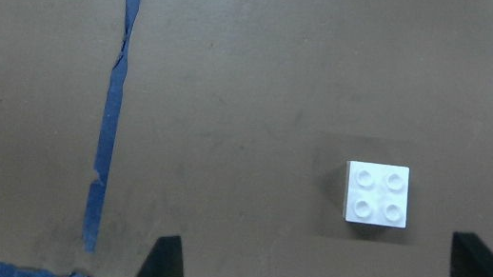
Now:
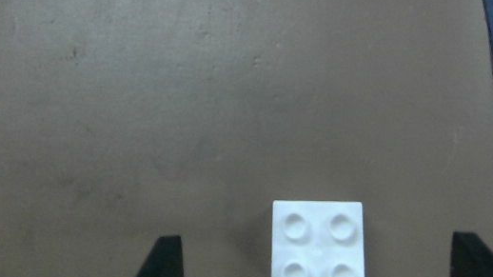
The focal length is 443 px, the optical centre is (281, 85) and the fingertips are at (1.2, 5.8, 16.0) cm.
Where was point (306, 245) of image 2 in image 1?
[371, 190]
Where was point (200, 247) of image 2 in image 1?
[295, 184]
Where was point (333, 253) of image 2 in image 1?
[388, 197]
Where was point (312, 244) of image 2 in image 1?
[374, 190]
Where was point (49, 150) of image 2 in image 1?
[194, 112]
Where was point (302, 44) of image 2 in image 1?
[373, 52]
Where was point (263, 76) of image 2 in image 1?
[344, 73]
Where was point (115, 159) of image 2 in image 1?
[239, 122]
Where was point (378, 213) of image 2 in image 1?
[416, 175]
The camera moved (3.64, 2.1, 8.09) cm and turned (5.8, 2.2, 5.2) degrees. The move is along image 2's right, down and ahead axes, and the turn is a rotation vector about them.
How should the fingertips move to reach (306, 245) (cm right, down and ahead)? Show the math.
Same point in image 1: (371, 190)
Lens distortion: small
With the camera's turn undone = (371, 190) rotated by (-5.8, -2.2, -5.2) degrees = (367, 230)
Shift in x = 367 − 306 = 61 px
Pixels from centre = 367 − 281 = 86 px
Depth = (focal length × move right − pixels from centre × move ahead) ÷ shift = (443 × 3.64 − 86 × 8.09) ÷ 61 = (1612.52 − 695.74) ÷ 61 = 916.78 ÷ 61 = 15.0 cm
Right of the camera = (x − centre x) × depth ÷ focal length = (306 − 281) × 15.0 ÷ 443 = 0.8 cm
Down from the camera = (y − centre y) × depth ÷ focal length = (245 − 85) × 15.0 ÷ 443 = 5.4 cm
Offset = (right, down, depth) − fingertips = (0.8, 5.4, 15.0) − (1.2, 5.8, 16.0) = (-0.4, -0.4, -1.0) cm
Would the fingertips close on that exact spot? yes
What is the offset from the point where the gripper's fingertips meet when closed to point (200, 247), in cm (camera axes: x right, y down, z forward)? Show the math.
Same point in image 1: (295, 184)
Lens distortion: small
With the camera's turn undone = (295, 184) rotated by (-5.8, -2.2, -5.2) degrees = (289, 231)
Shift in x = 289 − 200 = 89 px
Pixels from centre = 289 − 281 = 8 px
Depth = (focal length × move right − pixels from centre × move ahead) ÷ shift = (443 × 3.64 − 8 × 8.09) ÷ 89 = (1612.52 − 64.72) ÷ 89 = 1547.8 ÷ 89 = 17.4 cm
Right of the camera = (x − centre x) × depth ÷ focal length = (200 − 281) × 17.4 ÷ 443 = -3.2 cm
Down from the camera = (y − centre y) × depth ÷ focal length = (247 − 85) × 17.4 ÷ 443 = 6.4 cm
Offset = (right, down, depth) − fingertips = (-3.2, 6.4, 17.4) − (1.2, 5.8, 16.0) = (-4.4, 0.6, 1.4) cm
Would the fingertips close on that exact spot? maybe
